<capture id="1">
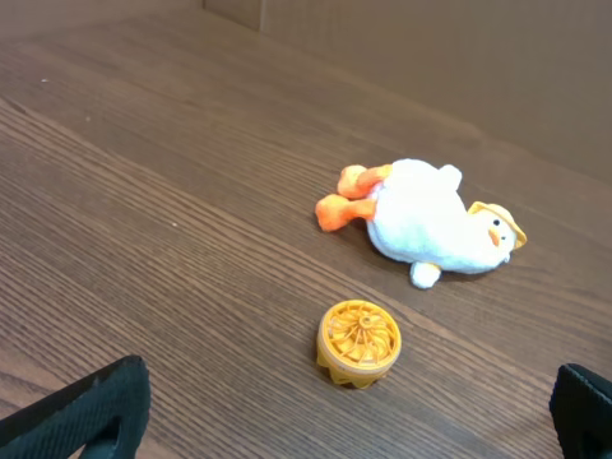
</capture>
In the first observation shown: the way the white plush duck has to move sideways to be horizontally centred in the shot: left.
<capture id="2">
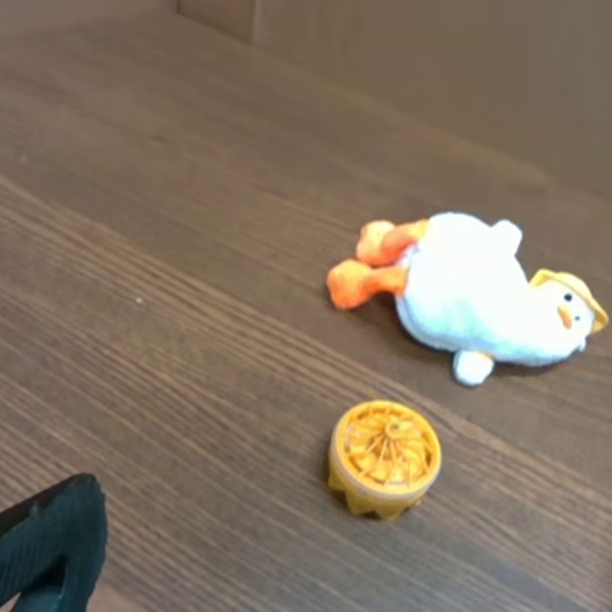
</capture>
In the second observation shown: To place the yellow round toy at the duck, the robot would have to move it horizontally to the right in the image.
